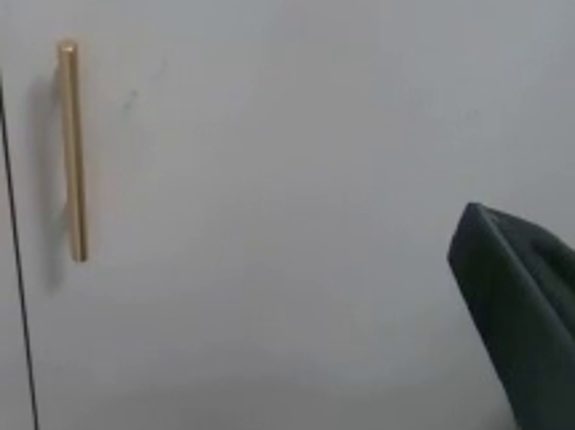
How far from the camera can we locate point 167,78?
21.14 inches

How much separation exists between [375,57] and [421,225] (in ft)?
0.492

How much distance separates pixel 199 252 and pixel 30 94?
175 mm

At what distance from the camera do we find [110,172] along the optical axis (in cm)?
56.9

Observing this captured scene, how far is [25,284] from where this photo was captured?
61.1 cm

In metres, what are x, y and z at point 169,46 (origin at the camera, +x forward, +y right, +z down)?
(0.522, -0.071, -0.099)

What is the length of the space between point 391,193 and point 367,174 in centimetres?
2.6

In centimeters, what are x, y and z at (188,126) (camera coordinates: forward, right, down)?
(56.2, -6.4, -5.6)

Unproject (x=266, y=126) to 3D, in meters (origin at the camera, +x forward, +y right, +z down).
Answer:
(0.575, -0.016, -0.056)

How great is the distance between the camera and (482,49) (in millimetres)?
574

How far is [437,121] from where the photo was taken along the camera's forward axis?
604 mm

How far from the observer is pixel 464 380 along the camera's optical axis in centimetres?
77.8

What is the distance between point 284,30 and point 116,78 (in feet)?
0.336

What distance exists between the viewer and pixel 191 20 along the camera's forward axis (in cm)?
51.5

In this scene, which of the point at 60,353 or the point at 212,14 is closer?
the point at 212,14

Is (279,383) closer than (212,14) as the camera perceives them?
No

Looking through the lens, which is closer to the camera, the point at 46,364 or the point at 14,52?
the point at 14,52

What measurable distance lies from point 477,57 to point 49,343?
1.180 feet

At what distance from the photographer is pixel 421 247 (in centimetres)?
67.6

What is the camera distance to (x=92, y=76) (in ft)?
1.716

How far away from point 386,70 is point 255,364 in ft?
0.891
